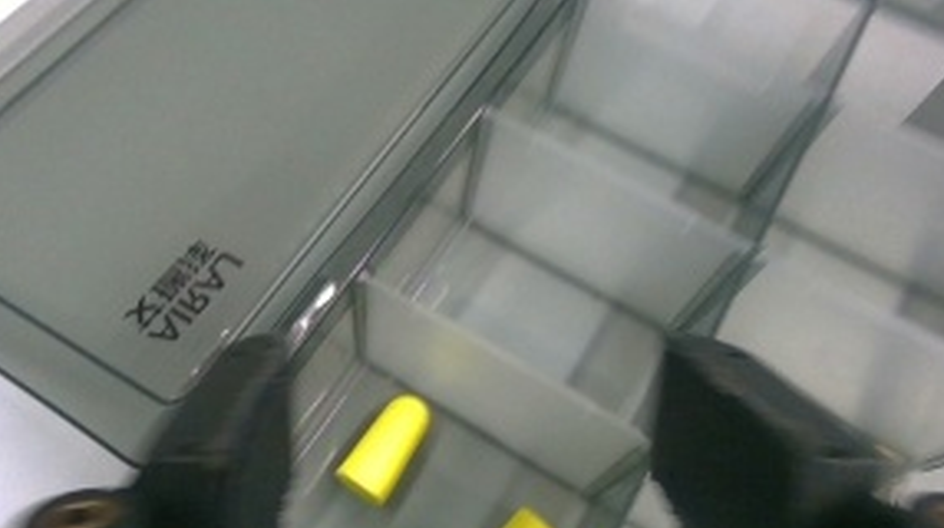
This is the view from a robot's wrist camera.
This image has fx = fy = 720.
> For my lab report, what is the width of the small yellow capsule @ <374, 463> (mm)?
11 mm
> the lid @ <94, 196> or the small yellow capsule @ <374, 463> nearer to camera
the small yellow capsule
